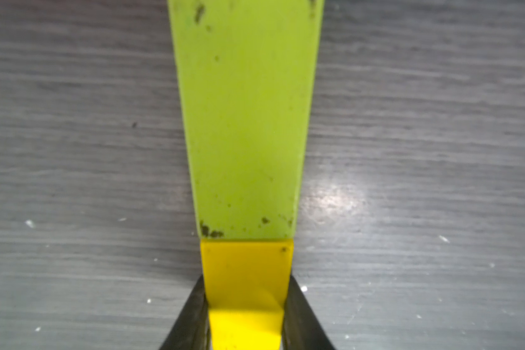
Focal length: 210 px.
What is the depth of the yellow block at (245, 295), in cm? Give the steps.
True size ≈ 2.9 cm
Edge pixels: (206, 295), (286, 295)
Size in pixels = 286 - 206 = 80 px
Distance from the camera = focal length · true size / size in pixels = 210 · 2.9 / 80 = 7.6 cm
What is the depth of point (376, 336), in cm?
11.1
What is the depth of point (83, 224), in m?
0.081
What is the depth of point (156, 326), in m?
0.109
